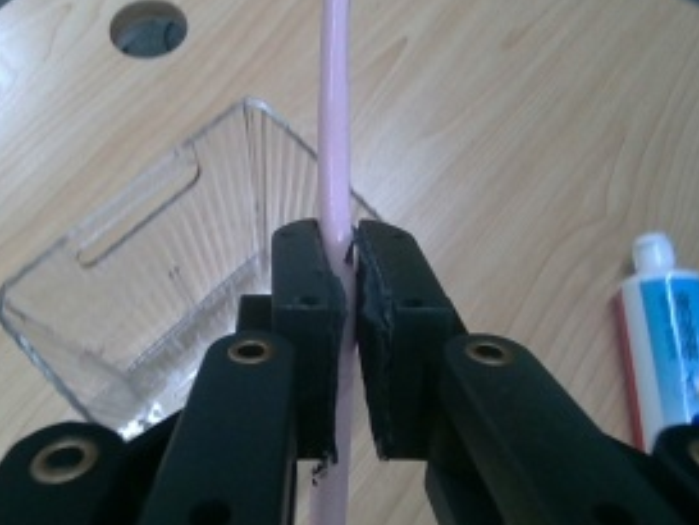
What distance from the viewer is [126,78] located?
32.8 centimetres

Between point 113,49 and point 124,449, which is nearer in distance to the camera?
point 124,449

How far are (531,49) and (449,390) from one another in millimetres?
343

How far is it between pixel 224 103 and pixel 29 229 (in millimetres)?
131

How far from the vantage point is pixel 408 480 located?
0.261 metres

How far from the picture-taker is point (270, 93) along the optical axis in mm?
334

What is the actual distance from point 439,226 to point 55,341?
203 mm

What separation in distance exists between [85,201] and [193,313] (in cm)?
9.1

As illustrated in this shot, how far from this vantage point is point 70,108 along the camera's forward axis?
0.316m

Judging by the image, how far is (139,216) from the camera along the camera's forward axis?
0.189 metres

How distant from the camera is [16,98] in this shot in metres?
0.315

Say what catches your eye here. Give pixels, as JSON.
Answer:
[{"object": "pink toothbrush", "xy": [334, 111]}]

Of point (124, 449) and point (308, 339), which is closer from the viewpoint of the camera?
point (124, 449)

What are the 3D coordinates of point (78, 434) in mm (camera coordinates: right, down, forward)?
(-32, 20, 62)

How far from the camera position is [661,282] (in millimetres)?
276

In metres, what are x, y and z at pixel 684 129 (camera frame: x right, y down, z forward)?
(0.202, -0.081, 0.356)

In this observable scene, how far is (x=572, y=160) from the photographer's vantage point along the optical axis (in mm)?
338
